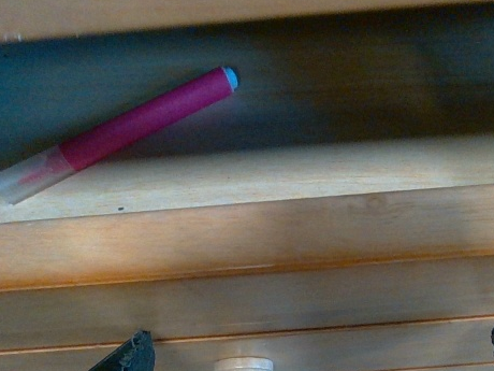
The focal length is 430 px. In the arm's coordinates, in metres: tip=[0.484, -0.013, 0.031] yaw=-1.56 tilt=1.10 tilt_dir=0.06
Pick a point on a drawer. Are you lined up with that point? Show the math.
Drawer: at (285, 239)
Going straight down, the gripper lands at: (318, 338)
Gap right in the image: about -0.004 m
Gap up in the image: about 0.006 m
Image right, in the arm's axes = (cos(yaw), sin(yaw)) = (cos(-1.56), sin(-1.56)) = (0.011, -1.000)
Image up, in the arm's axes = (-sin(yaw), cos(yaw)) = (1.000, 0.011)
Move = gap right * image right + gap up * image up = -0.004 * (0.011, -1.000) + 0.006 * (1.000, 0.011) = (0.006, 0.004) m
Goal = tip + move = (0.484, -0.013) + (0.006, 0.004) = (0.490, -0.009) m
Distance to move = sqrt(0.006^2 + 0.004^2) = 0.007 m
Lined up (within 0.02 m)? 0.007 < 0.02, so yes
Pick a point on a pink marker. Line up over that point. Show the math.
Pink marker: at (118, 133)
Going straight down, the gripper lands at: (318, 338)
Gap right in the image: about -0.092 m
Gap up in the image: about 0.118 m
Image right, in the arm's axes = (cos(yaw), sin(yaw)) = (cos(-1.56), sin(-1.56)) = (0.011, -1.000)
Image up, in the arm's axes = (-sin(yaw), cos(yaw)) = (1.000, 0.011)
Move = gap right * image right + gap up * image up = -0.092 * (0.011, -1.000) + 0.118 * (1.000, 0.011) = (0.117, 0.093) m
Goal = tip + move = (0.484, -0.013) + (0.117, 0.093) = (0.601, 0.080) m
Distance to move = sqrt(0.117^2 + 0.093^2) = 0.149 m
Lined up to begin with (within 0.02 m)? 0.149 >= 0.02, so no
